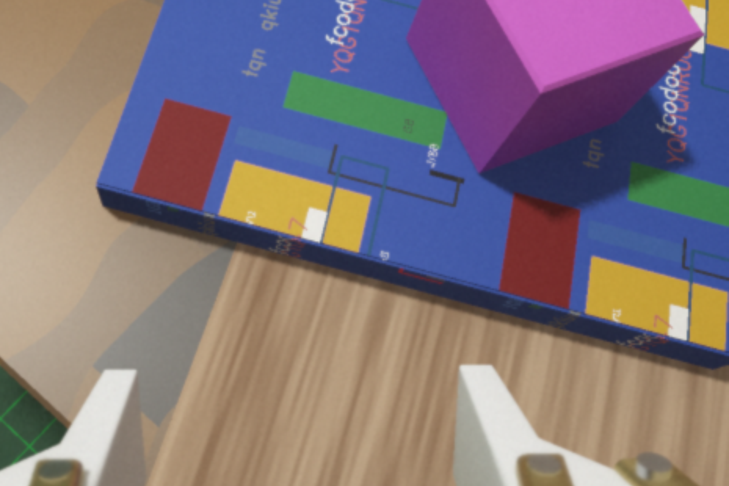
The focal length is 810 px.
<question>If I wanted my jaws lined up with the book, how far would I slide sideways?
(a) left: 2.6 centimeters
(b) right: 2.6 centimeters</question>
<answer>(b) right: 2.6 centimeters</answer>
<question>What's the approach distance from the fingertips to the book?
(a) 14.8 centimeters
(b) 23.2 centimeters</question>
<answer>(a) 14.8 centimeters</answer>
<question>how much to nudge the hand left or right for the cube
(a) right: 7.3 centimeters
(b) left: 7.3 centimeters</question>
<answer>(a) right: 7.3 centimeters</answer>
<question>Relative to the claw's center line in the wrist camera, how far up or down is the book? Give it in cm.</question>
<answer>Up: 1.3 centimeters.</answer>
<question>Find the depth of the cube.
(a) 23.7 centimeters
(b) 51.9 centimeters
(c) 114.0 centimeters</question>
<answer>(a) 23.7 centimeters</answer>
<question>left or right of the gripper, the surface at (679, 218)?
(a) left
(b) right</question>
<answer>(b) right</answer>
<question>How much further along its pointing direction must the tool tip go to reach the level of the surface at (453, 317)?
(a) 19.4 centimeters
(b) 8.7 centimeters
(c) 13.0 centimeters
(d) 28.9 centimeters</question>
<answer>(c) 13.0 centimeters</answer>
<question>Is my end effector aligned on the surface at (453, 317) inside 3.2 centimeters?
(a) No
(b) Yes</question>
<answer>(a) No</answer>
